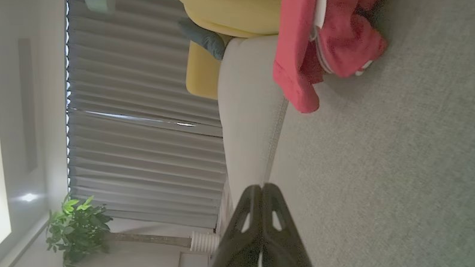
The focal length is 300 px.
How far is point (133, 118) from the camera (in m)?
3.826
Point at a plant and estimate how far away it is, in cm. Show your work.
Position in the image: (78, 229)
Endpoints: (48, 245), (105, 214)
Size in the image = sqrt((105 - 48)^2 + (245 - 214)^2) = 65 px
Real size ≈ 73.2 cm
Distance = focal length * real size / size in the image = 300 * 73.2 / 65 = 337.8 cm
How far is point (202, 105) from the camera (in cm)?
389.7
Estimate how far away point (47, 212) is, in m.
4.235
